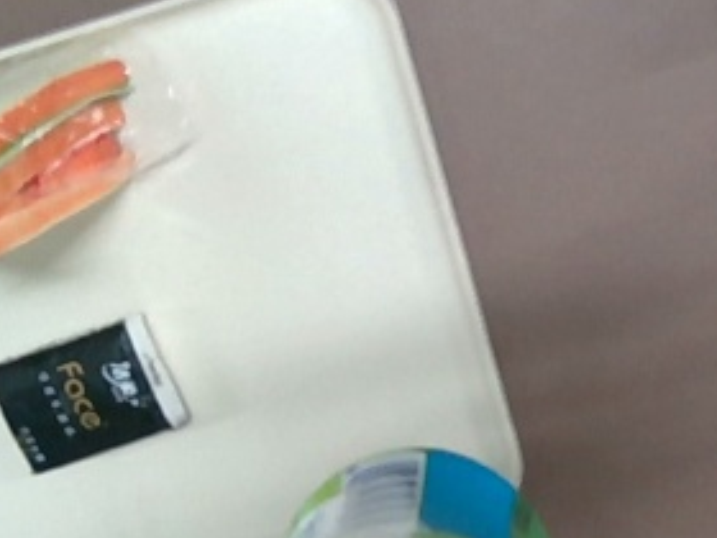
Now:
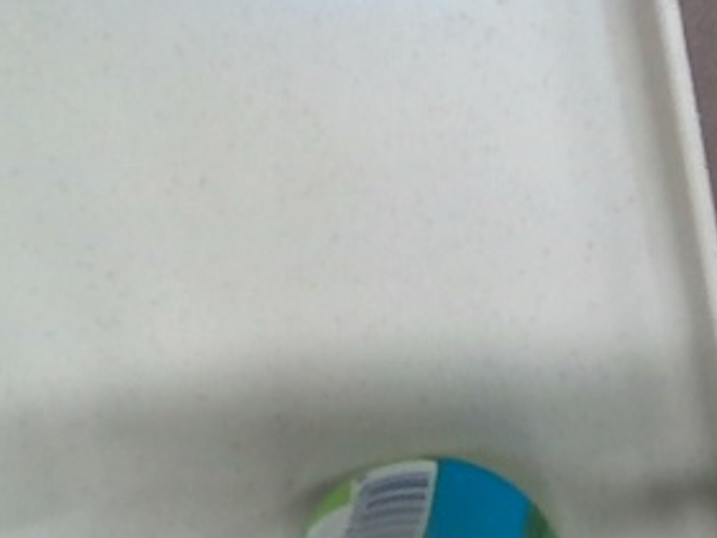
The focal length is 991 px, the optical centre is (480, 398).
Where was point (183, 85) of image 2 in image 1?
[279, 252]
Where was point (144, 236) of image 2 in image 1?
[267, 308]
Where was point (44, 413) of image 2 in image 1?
[231, 375]
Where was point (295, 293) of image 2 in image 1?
[325, 326]
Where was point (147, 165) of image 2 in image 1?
[267, 281]
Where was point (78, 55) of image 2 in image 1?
[239, 243]
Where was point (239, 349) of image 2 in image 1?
[305, 348]
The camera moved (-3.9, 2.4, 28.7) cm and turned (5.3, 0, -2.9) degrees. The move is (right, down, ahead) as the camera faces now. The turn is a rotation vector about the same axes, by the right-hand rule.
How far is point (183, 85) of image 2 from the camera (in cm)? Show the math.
Match in image 1: (279, 252)
Lens distortion: small
Without the rotation = (279, 252) rotated by (-5.3, 0, 2.9) degrees = (286, 335)
Disparity in y = 335 - 85 = 250 px
Pixels from centre = 335 - 398 = -63 px
Depth = (focal length · move down - pixels from centre · move ahead) / disparity = (991 · 2.4 - (-63) · 28.7) / 250 = (2378.4 - (-1808.1)) / 250 = 4186.5 / 250 = 16.7 cm
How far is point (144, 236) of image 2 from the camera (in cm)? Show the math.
Match in image 1: (267, 308)
Lens distortion: small
Without the rotation = (267, 308) rotated by (-5.3, 0, 2.9) degrees = (270, 389)
Disparity in y = 389 - 236 = 153 px
Pixels from centre = 389 - 398 = -9 px
Depth = (focal length · move down - pixels from centre · move ahead) / disparity = (991 · 2.4 - (-9) · 28.7) / 153 = (2378.4 - (-258.3)) / 153 = 2636.7 / 153 = 17.2 cm
